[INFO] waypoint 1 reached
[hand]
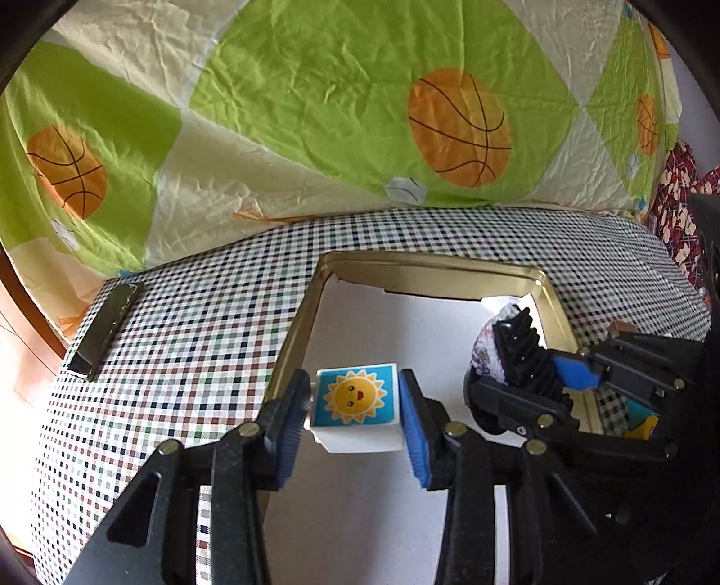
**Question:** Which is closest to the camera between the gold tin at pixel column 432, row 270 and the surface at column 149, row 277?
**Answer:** the gold tin at pixel column 432, row 270

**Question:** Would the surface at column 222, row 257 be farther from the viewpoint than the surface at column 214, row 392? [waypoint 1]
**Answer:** yes

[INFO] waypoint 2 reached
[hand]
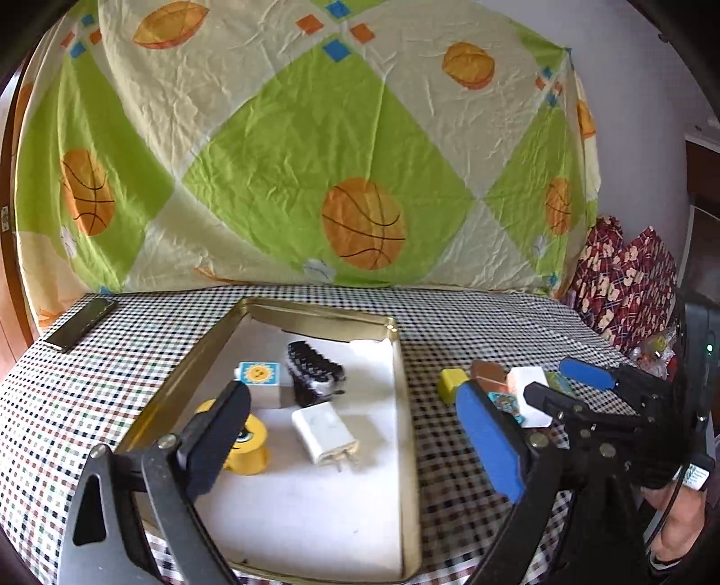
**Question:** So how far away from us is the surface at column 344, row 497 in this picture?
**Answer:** 0.165 meters

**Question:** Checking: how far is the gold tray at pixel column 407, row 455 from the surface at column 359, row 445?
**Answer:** 0.061 meters

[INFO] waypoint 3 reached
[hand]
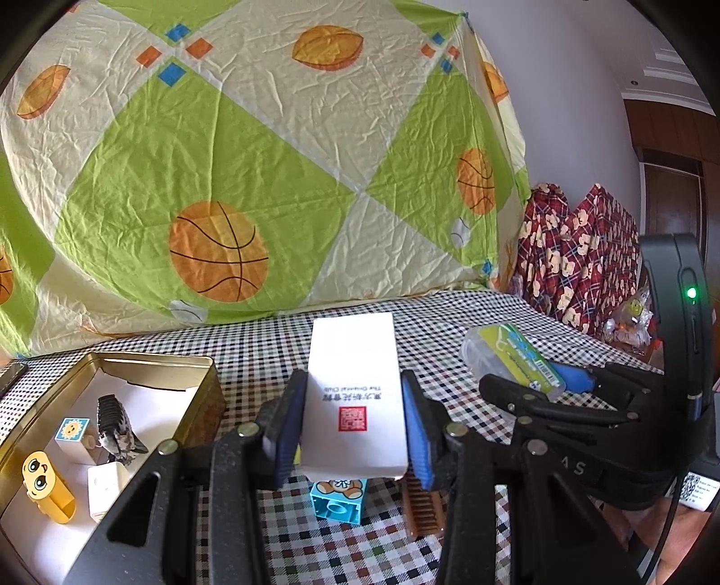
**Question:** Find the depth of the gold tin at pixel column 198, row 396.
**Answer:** 0.191 meters

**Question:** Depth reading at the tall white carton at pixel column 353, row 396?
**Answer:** 0.107 meters

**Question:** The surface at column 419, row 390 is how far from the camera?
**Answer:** 0.101 meters

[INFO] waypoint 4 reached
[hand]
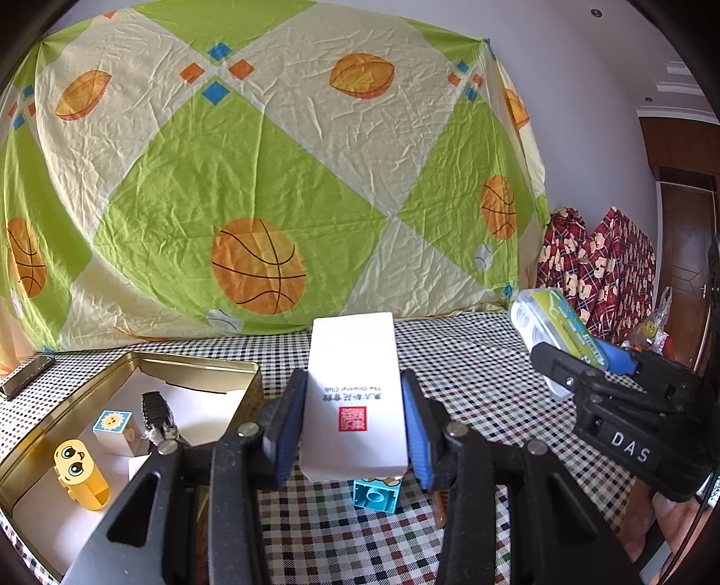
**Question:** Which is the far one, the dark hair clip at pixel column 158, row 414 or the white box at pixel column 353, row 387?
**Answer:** the dark hair clip

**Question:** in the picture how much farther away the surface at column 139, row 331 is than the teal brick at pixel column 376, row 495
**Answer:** 0.230 meters

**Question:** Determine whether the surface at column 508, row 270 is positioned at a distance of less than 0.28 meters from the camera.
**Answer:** no

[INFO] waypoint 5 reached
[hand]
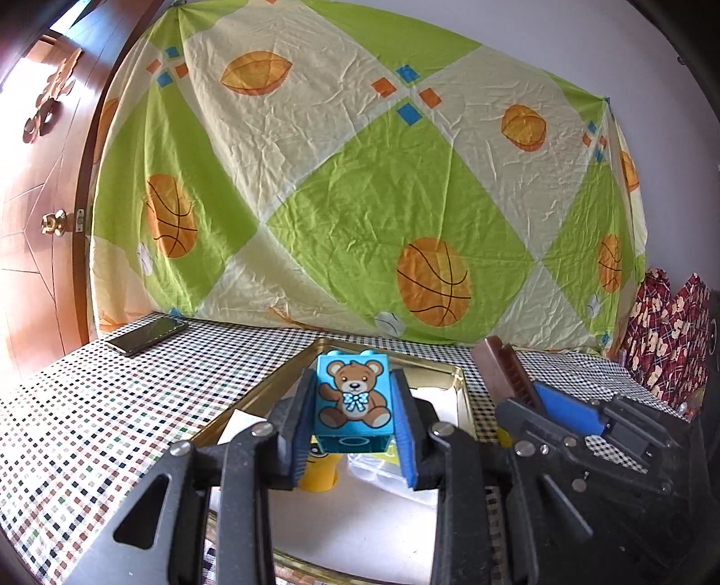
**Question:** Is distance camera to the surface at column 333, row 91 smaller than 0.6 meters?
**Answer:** yes

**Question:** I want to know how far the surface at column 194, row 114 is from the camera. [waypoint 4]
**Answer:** 0.308 meters

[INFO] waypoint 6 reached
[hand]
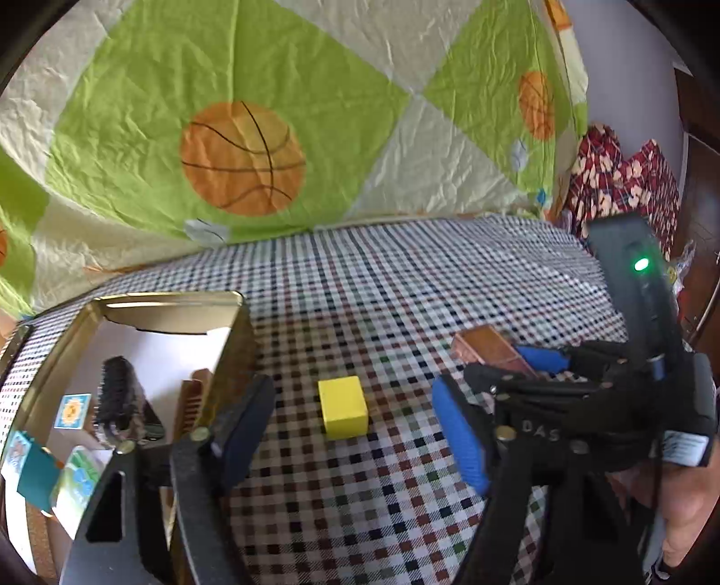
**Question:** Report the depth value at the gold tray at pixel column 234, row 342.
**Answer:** 0.165 meters

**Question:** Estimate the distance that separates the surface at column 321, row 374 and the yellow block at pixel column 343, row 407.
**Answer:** 0.058 meters

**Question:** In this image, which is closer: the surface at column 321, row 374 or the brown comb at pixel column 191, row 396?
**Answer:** the brown comb at pixel column 191, row 396

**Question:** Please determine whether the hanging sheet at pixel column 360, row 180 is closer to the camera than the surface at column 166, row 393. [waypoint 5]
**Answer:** no

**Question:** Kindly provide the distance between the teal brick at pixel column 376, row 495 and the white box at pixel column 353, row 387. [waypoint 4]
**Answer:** 0.113 meters

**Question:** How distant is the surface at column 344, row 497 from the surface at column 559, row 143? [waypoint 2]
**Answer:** 0.849 meters

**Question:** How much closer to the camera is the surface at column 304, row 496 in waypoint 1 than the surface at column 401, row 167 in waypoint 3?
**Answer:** 0.326 meters

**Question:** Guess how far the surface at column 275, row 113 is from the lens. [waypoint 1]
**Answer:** 0.229 meters

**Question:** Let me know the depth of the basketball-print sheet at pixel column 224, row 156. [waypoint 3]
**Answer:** 0.331 meters

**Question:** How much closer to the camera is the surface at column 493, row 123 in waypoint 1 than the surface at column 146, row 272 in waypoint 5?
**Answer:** 0.193 meters

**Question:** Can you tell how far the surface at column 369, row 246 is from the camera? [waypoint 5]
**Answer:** 0.463 meters

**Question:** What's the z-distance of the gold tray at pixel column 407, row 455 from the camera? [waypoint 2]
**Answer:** 0.163 meters

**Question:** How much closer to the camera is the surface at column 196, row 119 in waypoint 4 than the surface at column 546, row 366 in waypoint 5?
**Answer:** 0.156 meters

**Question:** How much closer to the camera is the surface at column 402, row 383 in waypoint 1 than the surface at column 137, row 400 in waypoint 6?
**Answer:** 0.026 meters

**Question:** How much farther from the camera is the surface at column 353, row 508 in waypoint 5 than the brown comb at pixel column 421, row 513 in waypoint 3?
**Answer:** 0.028 meters

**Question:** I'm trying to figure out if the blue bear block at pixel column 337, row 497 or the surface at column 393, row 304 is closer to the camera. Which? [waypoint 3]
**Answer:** the blue bear block at pixel column 337, row 497

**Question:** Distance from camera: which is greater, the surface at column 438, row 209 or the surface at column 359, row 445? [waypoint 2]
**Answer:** the surface at column 438, row 209

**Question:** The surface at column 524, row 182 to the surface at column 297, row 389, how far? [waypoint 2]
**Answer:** 0.632 meters

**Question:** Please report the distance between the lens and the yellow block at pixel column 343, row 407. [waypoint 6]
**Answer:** 0.147 meters

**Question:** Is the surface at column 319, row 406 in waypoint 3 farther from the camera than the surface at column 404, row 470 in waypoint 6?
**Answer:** no

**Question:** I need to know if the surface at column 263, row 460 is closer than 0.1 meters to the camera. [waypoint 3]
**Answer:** yes

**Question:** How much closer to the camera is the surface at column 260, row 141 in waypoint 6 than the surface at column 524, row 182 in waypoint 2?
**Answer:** 0.221 meters

